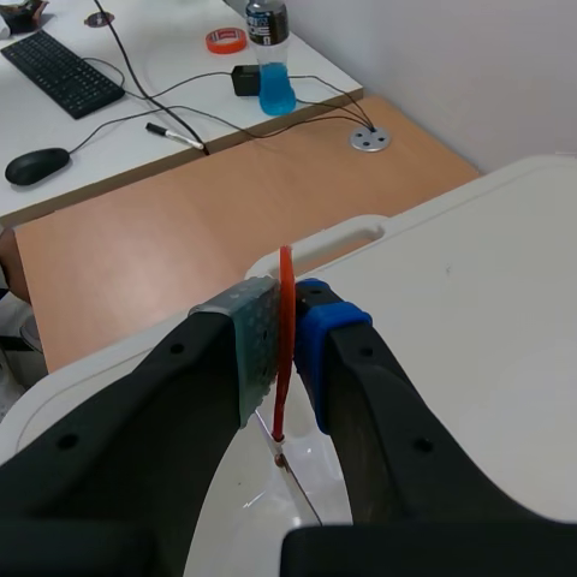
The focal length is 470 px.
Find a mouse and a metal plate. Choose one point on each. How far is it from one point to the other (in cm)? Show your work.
Mouse: at (31, 167), depth ~ 78.7 cm
Metal plate: at (366, 141), depth ~ 84.6 cm
Difference across the image ~ 57.3 cm
Depth difference = 84.6 - 78.7 = 5.9 cm
Distance = sqrt(difference across the image**2 + depth difference**2) = sqrt(57.3**2 + 5.9**2) = 57.6 cm
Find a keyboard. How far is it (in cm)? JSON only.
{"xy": [69, 81], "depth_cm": 98.0}
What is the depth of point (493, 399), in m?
0.306
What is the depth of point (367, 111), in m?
0.909
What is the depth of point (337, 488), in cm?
27.4
